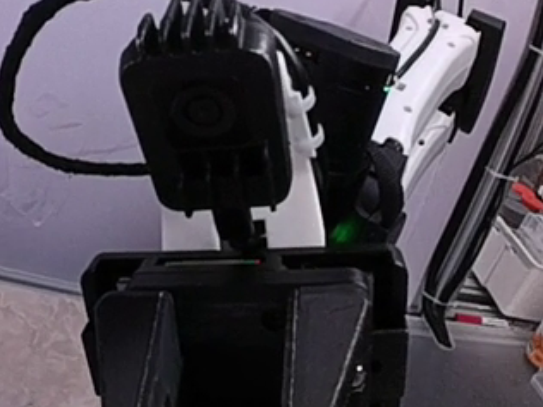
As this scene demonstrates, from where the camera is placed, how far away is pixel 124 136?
604mm

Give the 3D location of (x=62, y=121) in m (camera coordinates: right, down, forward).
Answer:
(-0.211, -0.083, 0.586)

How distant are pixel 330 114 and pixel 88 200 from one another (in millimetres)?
454

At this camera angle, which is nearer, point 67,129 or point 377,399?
point 377,399

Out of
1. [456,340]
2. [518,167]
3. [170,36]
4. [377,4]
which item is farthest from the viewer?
[456,340]

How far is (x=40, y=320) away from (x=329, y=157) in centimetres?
41.0

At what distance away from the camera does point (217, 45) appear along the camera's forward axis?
123 mm

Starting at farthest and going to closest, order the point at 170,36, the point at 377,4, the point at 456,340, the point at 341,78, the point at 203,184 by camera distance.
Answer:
the point at 456,340 → the point at 377,4 → the point at 341,78 → the point at 203,184 → the point at 170,36

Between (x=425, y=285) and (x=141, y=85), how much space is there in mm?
670

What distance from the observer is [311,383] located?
0.135 m

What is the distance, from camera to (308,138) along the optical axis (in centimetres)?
16.8

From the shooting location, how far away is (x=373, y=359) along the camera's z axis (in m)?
0.175

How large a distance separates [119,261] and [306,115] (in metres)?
0.072

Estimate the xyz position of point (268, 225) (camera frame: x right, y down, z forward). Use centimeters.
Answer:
(-0.1, 0.7, 18.3)

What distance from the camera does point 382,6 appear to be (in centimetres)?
58.0

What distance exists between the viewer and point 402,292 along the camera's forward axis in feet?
0.573

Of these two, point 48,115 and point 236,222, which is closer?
point 236,222

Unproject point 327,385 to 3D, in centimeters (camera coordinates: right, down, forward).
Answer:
(1.3, 4.1, 13.5)

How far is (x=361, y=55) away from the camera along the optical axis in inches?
8.81

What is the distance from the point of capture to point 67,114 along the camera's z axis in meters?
0.583

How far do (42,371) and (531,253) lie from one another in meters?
0.625

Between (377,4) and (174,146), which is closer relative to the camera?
(174,146)
